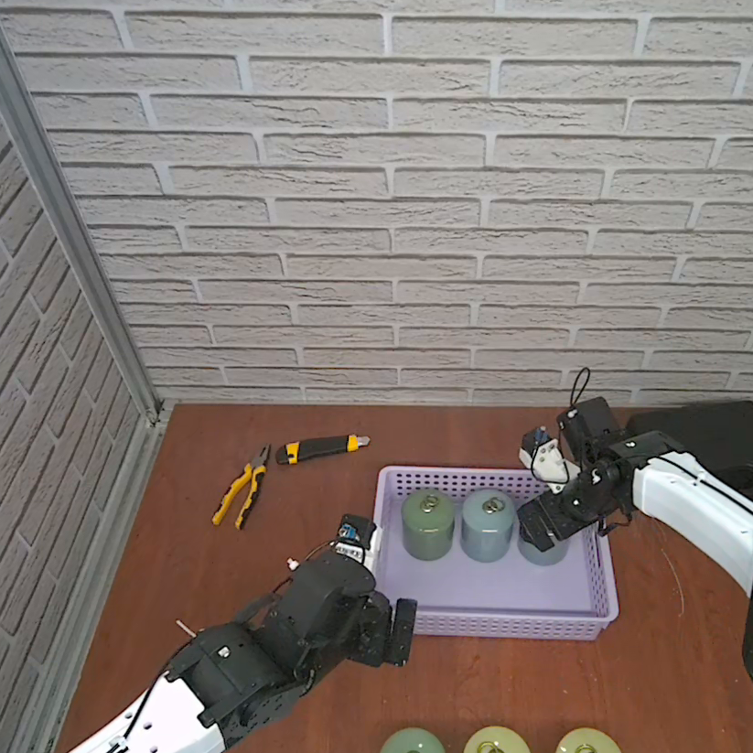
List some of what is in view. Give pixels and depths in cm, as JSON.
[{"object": "yellow black pliers", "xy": [250, 480], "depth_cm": 109.9}, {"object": "yellow black utility knife", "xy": [289, 455], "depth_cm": 113.9}]
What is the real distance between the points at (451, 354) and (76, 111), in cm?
64.7
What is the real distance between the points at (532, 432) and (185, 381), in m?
0.692
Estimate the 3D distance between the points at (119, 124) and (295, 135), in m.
0.230
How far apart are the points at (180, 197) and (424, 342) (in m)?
0.437
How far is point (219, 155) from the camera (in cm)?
90.7
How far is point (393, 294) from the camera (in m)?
1.082
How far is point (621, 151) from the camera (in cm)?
90.3
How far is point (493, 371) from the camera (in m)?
1.212
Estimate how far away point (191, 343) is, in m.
1.160
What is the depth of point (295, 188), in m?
0.941
